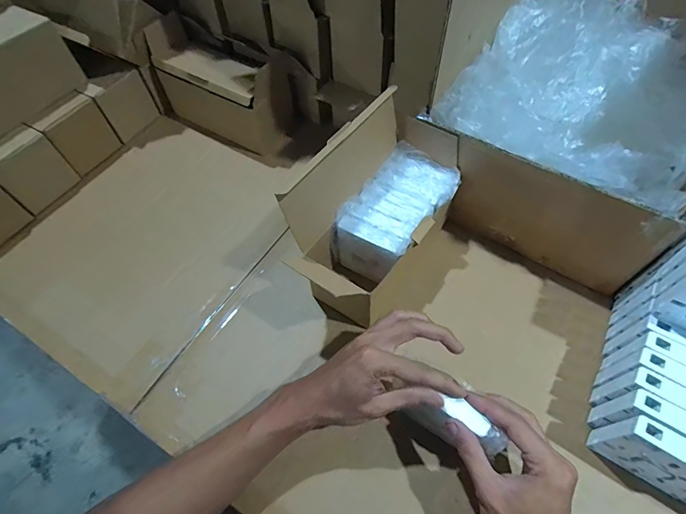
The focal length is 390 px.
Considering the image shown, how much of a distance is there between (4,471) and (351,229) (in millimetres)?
1250

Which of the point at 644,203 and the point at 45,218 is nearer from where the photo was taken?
the point at 644,203

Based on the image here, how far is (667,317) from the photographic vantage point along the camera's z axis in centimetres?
38.7

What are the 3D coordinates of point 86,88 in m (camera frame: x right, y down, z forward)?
(-0.405, -0.265, 0.610)

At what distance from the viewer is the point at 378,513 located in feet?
1.27

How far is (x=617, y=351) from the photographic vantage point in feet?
1.41

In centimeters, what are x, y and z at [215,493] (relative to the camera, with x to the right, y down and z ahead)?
(-11.3, 21.0, 34.3)

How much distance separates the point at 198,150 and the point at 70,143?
0.19m

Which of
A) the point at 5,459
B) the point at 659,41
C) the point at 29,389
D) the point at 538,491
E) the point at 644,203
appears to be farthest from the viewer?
the point at 29,389

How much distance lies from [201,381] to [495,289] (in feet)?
1.28

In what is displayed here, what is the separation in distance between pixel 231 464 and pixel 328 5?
55.9cm

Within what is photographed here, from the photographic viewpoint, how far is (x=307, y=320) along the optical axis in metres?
0.50

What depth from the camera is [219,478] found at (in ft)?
1.13

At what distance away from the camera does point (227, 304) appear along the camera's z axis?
51.0 cm

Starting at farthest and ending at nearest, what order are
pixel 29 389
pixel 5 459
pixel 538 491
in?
pixel 29 389, pixel 5 459, pixel 538 491

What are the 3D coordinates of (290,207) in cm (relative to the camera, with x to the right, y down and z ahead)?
(-5.5, -5.1, 40.1)

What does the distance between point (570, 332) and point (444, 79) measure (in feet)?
1.12

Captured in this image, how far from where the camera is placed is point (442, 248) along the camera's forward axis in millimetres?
541

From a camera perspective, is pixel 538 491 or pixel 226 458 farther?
pixel 226 458

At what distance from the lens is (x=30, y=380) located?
1184 millimetres

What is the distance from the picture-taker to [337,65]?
1.925ft

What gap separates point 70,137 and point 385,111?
490 mm
